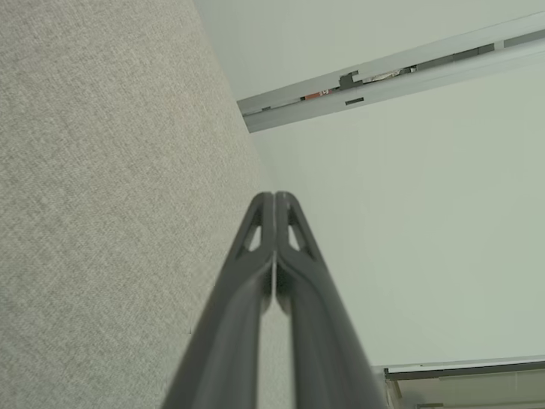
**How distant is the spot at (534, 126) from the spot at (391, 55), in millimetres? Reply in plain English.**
The vector from the spot at (391, 55) to the spot at (534, 126) has a length of 310 mm.

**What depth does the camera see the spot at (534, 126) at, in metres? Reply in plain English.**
Relative to the camera, the spot at (534, 126) sits at a depth of 0.680 m.

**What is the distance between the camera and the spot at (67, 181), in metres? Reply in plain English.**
The spot at (67, 181) lies at roughly 0.167 m from the camera.

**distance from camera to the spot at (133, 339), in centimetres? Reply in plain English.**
The distance between the lens and the spot at (133, 339) is 19.3 cm.

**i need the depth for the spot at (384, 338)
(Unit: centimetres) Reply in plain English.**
The spot at (384, 338) is at a depth of 110.8 cm.

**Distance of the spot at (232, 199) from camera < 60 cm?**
yes

